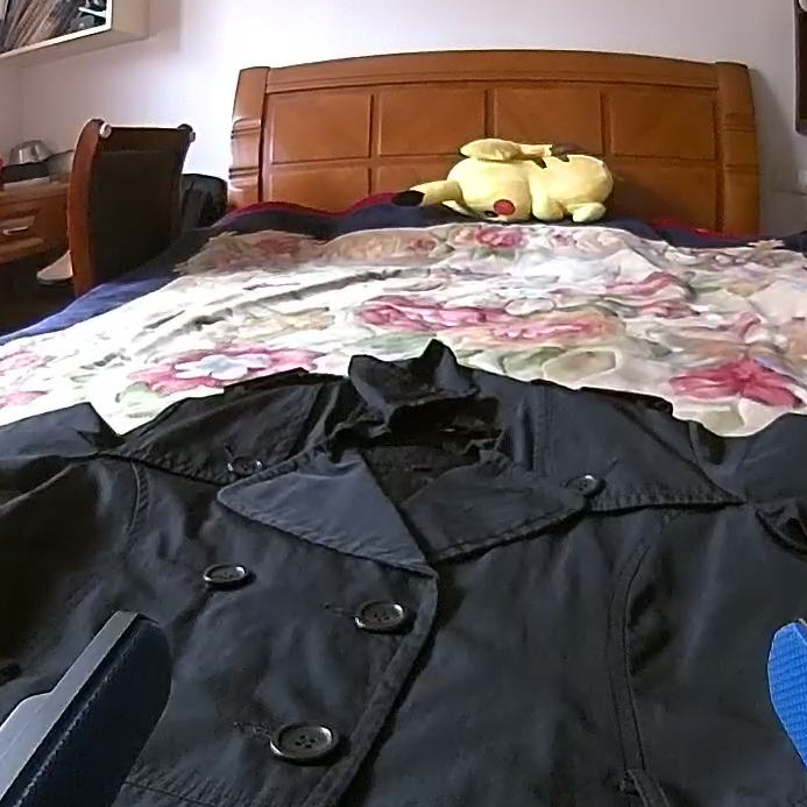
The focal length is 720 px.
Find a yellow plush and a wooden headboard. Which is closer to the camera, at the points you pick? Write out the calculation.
Yellow plush: pixel (504, 181), depth ≈ 155.8 cm
Wooden headboard: pixel (335, 134), depth ≈ 176.7 cm
Depths: 155.8 < 176.7
Answer: yellow plush
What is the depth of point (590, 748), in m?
0.220
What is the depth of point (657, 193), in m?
1.732
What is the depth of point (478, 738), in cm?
22.7
